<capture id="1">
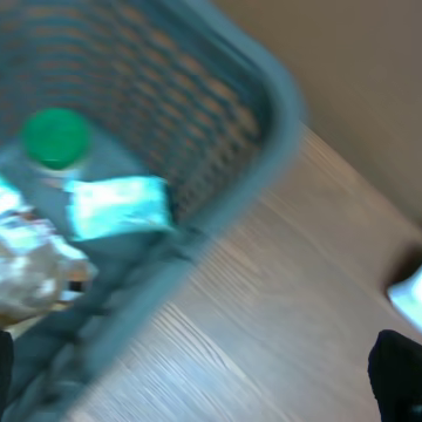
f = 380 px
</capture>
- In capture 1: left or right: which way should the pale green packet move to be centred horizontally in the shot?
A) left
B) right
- B
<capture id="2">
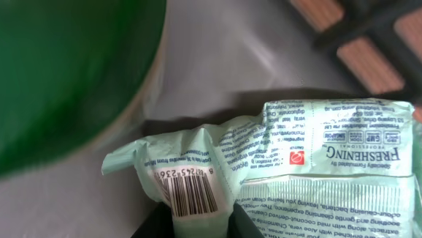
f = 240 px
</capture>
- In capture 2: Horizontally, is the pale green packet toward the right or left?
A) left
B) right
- B
